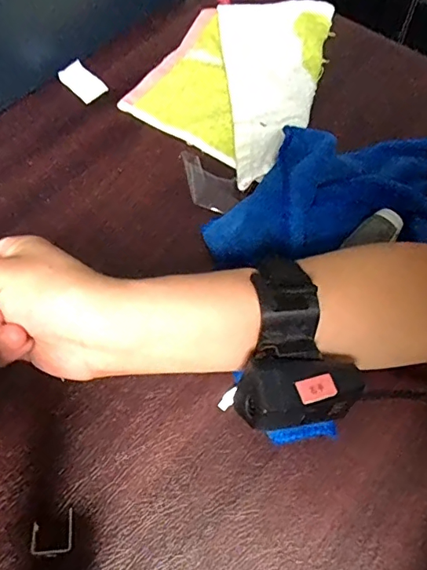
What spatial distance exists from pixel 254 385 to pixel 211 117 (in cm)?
31.1

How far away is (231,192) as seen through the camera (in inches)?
17.09

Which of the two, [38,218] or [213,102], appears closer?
[38,218]

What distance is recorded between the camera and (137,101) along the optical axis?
0.49 metres

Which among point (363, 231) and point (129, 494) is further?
point (363, 231)

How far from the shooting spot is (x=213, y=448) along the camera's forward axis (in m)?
0.34

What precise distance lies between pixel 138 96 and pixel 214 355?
32.3cm

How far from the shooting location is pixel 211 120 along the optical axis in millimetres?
477

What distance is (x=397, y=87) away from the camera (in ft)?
1.97

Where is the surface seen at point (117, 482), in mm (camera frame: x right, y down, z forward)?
(-64, 131, 328)

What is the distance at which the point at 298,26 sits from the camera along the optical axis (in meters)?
0.52

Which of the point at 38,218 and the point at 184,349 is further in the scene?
the point at 38,218

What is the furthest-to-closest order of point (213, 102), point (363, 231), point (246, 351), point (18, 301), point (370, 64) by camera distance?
1. point (370, 64)
2. point (213, 102)
3. point (363, 231)
4. point (246, 351)
5. point (18, 301)

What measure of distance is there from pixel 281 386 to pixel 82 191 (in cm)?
28.6

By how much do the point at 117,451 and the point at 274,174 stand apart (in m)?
0.23

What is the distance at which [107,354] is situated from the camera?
0.851ft

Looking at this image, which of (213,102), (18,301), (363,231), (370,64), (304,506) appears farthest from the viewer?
(370,64)

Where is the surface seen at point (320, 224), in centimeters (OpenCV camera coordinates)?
(8.0, -4.5, 36.5)

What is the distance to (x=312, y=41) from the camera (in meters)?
0.51

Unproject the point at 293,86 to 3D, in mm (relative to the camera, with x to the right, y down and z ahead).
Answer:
(79, -195, 481)

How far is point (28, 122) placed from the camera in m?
0.49

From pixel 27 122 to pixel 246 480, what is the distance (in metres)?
0.40
